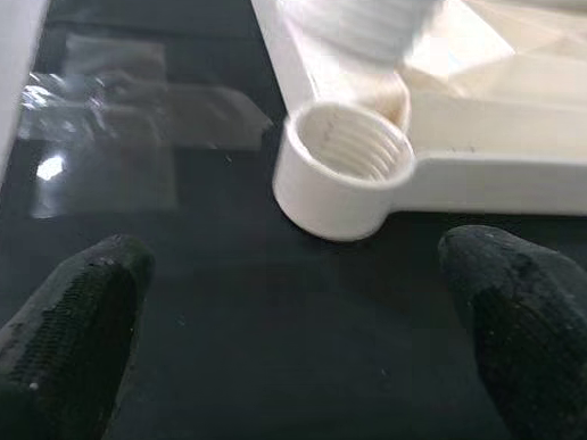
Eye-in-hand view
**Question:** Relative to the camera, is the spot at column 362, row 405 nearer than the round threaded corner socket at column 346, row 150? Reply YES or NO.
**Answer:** YES.

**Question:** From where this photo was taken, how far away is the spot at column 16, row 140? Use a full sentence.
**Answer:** The distance between the lens and the spot at column 16, row 140 is 9.2 inches.

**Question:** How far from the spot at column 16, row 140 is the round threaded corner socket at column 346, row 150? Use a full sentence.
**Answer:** The direct distance between the round threaded corner socket at column 346, row 150 and the spot at column 16, row 140 works out to 6.8 inches.

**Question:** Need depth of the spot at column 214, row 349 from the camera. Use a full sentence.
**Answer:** The camera sees the spot at column 214, row 349 at a depth of 7.3 inches.

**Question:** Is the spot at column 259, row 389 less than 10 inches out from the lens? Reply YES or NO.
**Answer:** YES.

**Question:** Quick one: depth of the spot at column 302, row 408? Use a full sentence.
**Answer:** The depth of the spot at column 302, row 408 is 7.2 inches.

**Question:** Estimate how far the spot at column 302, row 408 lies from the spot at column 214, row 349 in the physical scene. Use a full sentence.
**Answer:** Measured in 3D, the distance from the spot at column 214, row 349 to the spot at column 302, row 408 is 1.6 inches.

